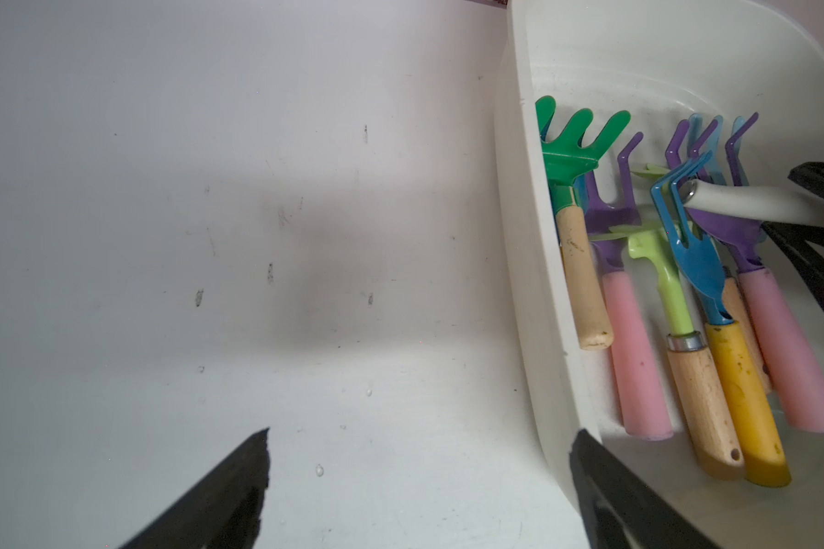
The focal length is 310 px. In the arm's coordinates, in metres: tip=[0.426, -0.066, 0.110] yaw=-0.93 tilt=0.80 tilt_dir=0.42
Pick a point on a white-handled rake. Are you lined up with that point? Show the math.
White-handled rake: pixel (749, 202)
Going straight down, the gripper lands at: (385, 411)
Offset right in the picture ≈ 0.234 m
Offset up in the picture ≈ 0.123 m
Picture right, in the arm's axes = (cos(yaw), sin(yaw)) = (cos(-0.93), sin(-0.93)) = (0.598, -0.802)
Picture up, in the arm's axes = (-sin(yaw), cos(yaw)) = (0.802, 0.598)
Move = offset right · picture right + offset up · picture up = 0.234 · (0.598, -0.802) + 0.123 · (0.802, 0.598) = (0.239, -0.114) m
Target = tip + move = (0.426, -0.066) + (0.239, -0.114) = (0.665, -0.180) m
Distance to move = √(0.239² + (-0.114)²) = 0.265 m
Lined up (within 0.02 m)? 0.265 ≥ 0.02, so no
